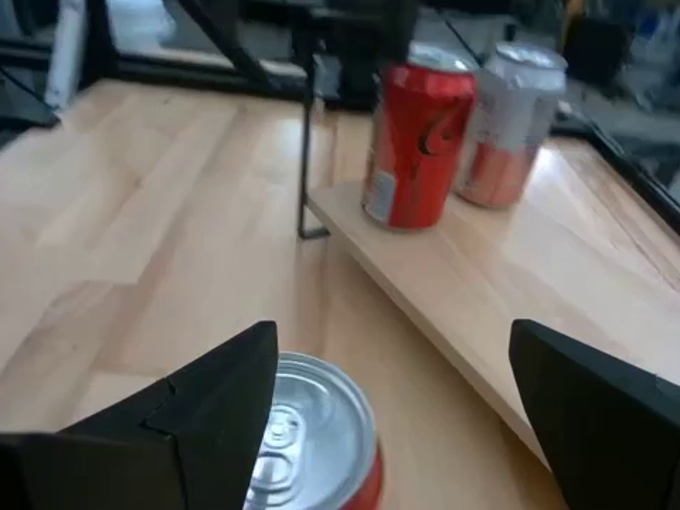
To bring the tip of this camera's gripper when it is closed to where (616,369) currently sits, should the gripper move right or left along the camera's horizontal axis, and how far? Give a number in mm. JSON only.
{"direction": "right", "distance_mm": 31}

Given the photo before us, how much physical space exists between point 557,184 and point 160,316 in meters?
0.467

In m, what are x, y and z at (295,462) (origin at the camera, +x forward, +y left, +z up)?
(0.121, 0.012, -0.055)

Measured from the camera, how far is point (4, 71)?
0.619 m

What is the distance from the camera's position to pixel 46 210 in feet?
1.317

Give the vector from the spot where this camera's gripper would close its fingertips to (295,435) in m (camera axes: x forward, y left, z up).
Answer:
(0.018, 0.027, -0.030)

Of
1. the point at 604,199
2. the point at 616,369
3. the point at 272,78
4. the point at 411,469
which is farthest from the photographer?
the point at 272,78

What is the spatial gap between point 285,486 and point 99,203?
37.6 cm

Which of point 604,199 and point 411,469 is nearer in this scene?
point 411,469

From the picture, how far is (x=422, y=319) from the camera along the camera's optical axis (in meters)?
0.287

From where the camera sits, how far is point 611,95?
345.4 cm

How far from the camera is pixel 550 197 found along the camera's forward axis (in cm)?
51.8

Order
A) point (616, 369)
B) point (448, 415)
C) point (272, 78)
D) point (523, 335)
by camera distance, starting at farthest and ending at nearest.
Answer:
point (272, 78) > point (448, 415) > point (523, 335) > point (616, 369)

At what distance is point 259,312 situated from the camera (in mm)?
332

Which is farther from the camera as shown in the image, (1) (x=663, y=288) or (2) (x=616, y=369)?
(1) (x=663, y=288)

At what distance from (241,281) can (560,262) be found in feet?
0.801

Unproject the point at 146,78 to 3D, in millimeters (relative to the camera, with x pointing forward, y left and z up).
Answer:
(653, 270, 247)

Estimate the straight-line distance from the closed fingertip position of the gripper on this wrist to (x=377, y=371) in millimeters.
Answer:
201

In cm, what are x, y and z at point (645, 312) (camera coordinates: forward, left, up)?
(30.8, -21.2, -4.0)

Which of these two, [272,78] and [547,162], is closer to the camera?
[547,162]

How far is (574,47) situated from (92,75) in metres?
3.797

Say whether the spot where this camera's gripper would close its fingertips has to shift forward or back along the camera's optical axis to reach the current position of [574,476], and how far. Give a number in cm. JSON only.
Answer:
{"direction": "back", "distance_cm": 2.9}

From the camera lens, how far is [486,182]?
384mm

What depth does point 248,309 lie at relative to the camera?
0.334 meters

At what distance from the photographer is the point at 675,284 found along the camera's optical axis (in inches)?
16.03

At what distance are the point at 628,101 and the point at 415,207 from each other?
3.911 m

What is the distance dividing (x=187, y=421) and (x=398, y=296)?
249 mm
